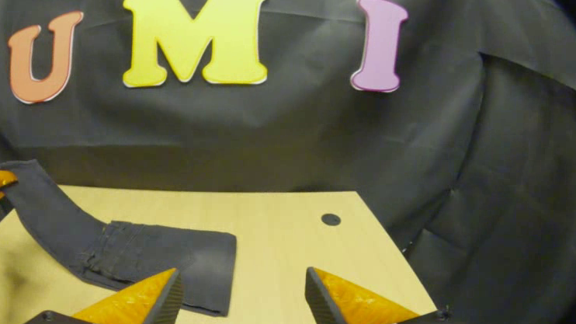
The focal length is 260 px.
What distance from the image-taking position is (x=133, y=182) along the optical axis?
2.106 ft

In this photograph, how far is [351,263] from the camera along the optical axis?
0.50 m

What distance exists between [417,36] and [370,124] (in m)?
0.35

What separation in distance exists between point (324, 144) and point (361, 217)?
258mm

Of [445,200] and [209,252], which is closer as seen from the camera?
[209,252]

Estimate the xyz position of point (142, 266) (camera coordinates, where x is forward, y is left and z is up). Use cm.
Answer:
(37.6, 27.1, -22.7)

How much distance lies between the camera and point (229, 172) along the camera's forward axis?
0.68 meters

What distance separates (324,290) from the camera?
0.373 ft

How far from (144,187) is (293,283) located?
1.763 ft

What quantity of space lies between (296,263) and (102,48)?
75.0 centimetres

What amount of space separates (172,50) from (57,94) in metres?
0.38

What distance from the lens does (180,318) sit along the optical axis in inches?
12.29

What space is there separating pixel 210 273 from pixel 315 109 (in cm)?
49.4

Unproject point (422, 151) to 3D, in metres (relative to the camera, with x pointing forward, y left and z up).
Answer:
(0.746, -0.455, 0.042)

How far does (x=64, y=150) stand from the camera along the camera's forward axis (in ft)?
1.70

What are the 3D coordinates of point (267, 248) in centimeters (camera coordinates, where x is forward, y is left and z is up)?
(52.3, 4.1, -21.7)

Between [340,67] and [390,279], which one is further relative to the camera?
[340,67]

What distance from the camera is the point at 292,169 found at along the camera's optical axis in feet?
2.35

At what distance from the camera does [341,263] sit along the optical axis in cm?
50.3

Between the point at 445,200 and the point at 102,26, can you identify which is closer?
the point at 102,26

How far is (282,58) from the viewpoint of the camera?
546mm
